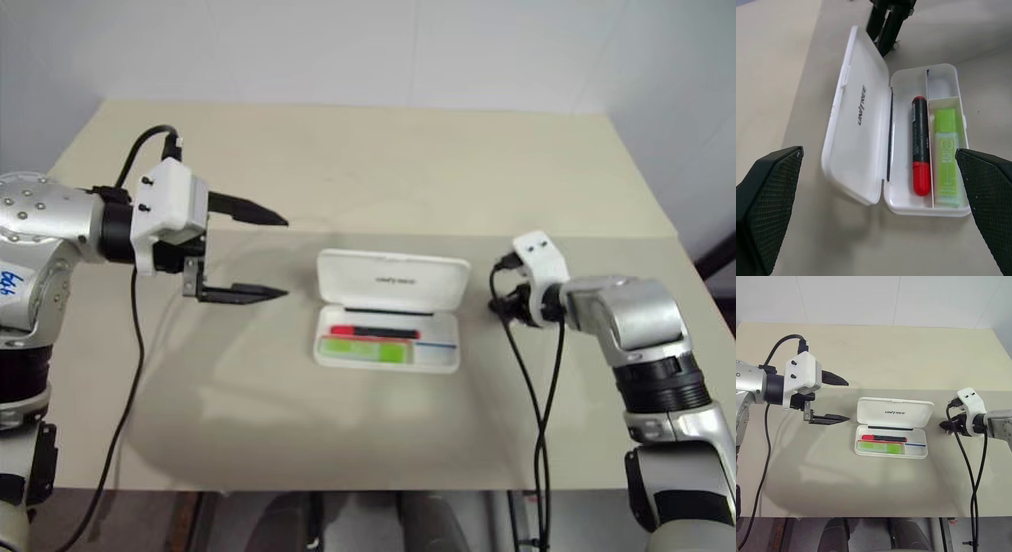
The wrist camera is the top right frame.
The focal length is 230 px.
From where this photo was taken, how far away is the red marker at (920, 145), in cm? 24.5
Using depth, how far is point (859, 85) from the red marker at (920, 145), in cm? 9.1
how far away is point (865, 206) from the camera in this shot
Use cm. 25.0
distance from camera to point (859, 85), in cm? 24.2
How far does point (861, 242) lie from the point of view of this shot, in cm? 23.0
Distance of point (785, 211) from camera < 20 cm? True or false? true
